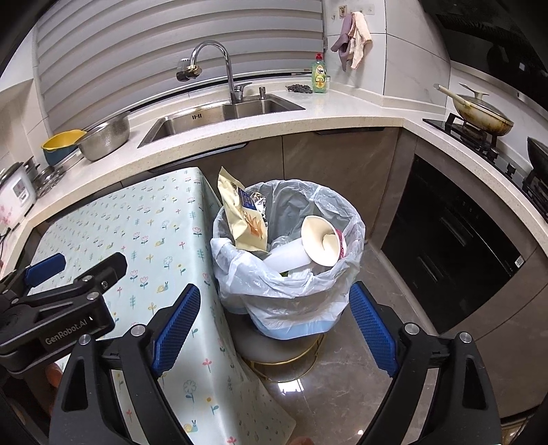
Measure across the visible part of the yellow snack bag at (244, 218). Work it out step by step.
Physical span: about 13.1 cm
Endpoints: (233, 177), (254, 251)
Span in pixels = sqrt((254 - 233)^2 + (251 - 177)^2) = 77 px
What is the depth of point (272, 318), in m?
0.311
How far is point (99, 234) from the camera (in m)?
0.367
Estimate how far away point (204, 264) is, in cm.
30.6
